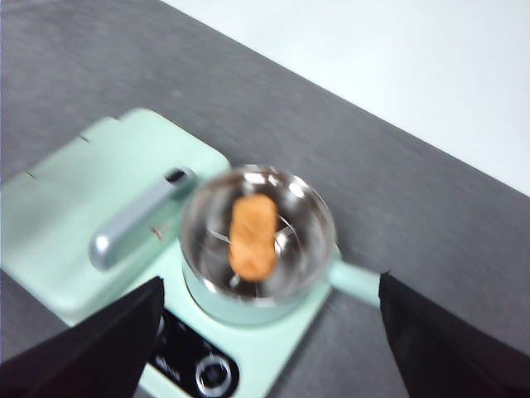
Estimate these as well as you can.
What width must the gripper clear to close on the orange-brown potato, in millimetres?
=> 44 mm.
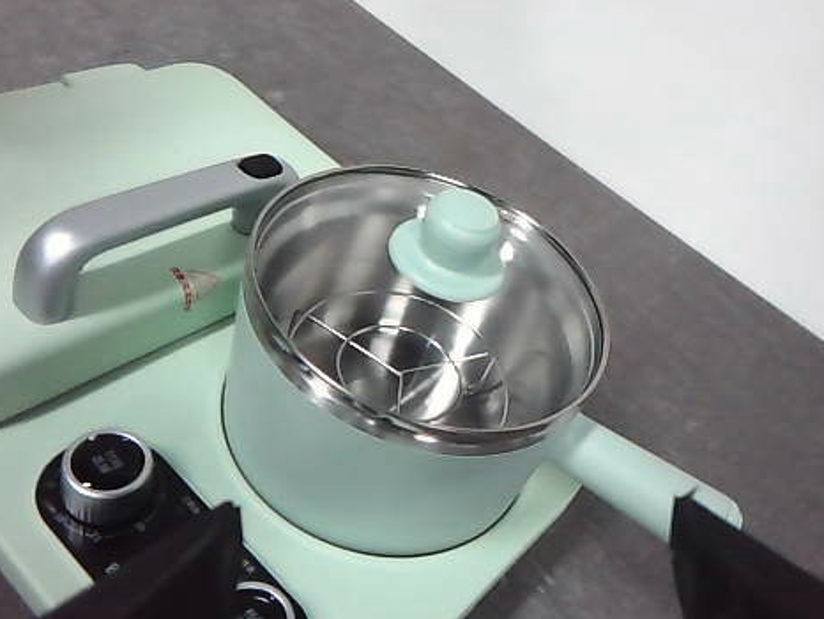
What width must the gripper clear to close on the lid at pixel (448, 347), in millimetres?
=> 104 mm.
